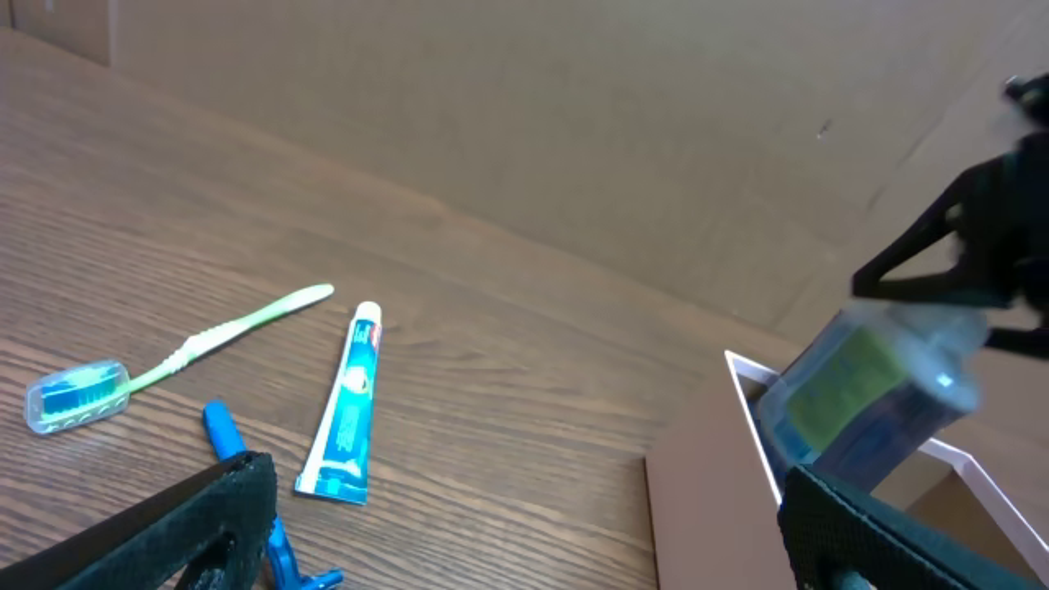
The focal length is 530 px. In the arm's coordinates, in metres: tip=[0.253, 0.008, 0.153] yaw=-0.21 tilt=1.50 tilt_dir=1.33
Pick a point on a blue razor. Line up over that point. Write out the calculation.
Blue razor: at (220, 426)
Spot straight below the gripper: below the picture
Offset right in the picture ≈ -0.092 m
Offset up in the picture ≈ 0.121 m
Picture right, in the arm's axes = (cos(yaw), sin(yaw)) = (cos(-0.21), sin(-0.21)) = (0.978, -0.208)
Picture up, in the arm's axes = (-sin(yaw), cos(yaw)) = (0.208, 0.978)
Move = offset right * picture right + offset up * picture up = -0.092 * (0.978, -0.208) + 0.121 * (0.208, 0.978) = (-0.065, 0.137) m
Goal = tip + move = (0.253, 0.008) + (-0.065, 0.137) = (0.188, 0.145) m
Distance to move = sqrt((-0.065)^2 + 0.137^2) = 0.152 m
Lined up to begin with (within 0.02 m)? 0.152 >= 0.02, so no
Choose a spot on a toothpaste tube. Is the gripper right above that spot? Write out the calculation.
Toothpaste tube: at (333, 477)
Spot straight below the gripper: below the picture
Offset right in the picture ≈ -0.034 m
Offset up in the picture ≈ 0.113 m
Picture right, in the arm's axes = (cos(yaw), sin(yaw)) = (cos(-0.21), sin(-0.21)) = (0.978, -0.208)
Picture up, in the arm's axes = (-sin(yaw), cos(yaw)) = (0.208, 0.978)
Move = offset right * picture right + offset up * picture up = -0.034 * (0.978, -0.208) + 0.113 * (0.208, 0.978) = (-0.010, 0.118) m
Goal = tip + move = (0.253, 0.008) + (-0.010, 0.118) = (0.243, 0.126) m
Distance to move = sqrt((-0.010)^2 + 0.118^2) = 0.118 m
Lined up (within 0.02 m)? 0.118 >= 0.02, so no
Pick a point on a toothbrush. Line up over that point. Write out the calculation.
Toothbrush: at (77, 395)
Spot straight below the gripper: below the picture
Offset right in the picture ≈ -0.151 m
Offset up in the picture ≈ 0.114 m
Picture right, in the arm's axes = (cos(yaw), sin(yaw)) = (cos(-0.21), sin(-0.21)) = (0.978, -0.208)
Picture up, in the arm's axes = (-sin(yaw), cos(yaw)) = (0.208, 0.978)
Move = offset right * picture right + offset up * picture up = -0.151 * (0.978, -0.208) + 0.114 * (0.208, 0.978) = (-0.124, 0.143) m
Goal = tip + move = (0.253, 0.008) + (-0.124, 0.143) = (0.129, 0.151) m
Distance to move = sqrt((-0.124)^2 + 0.143^2) = 0.189 m
Lined up to begin with (within 0.02 m)? 0.189 >= 0.02, so no
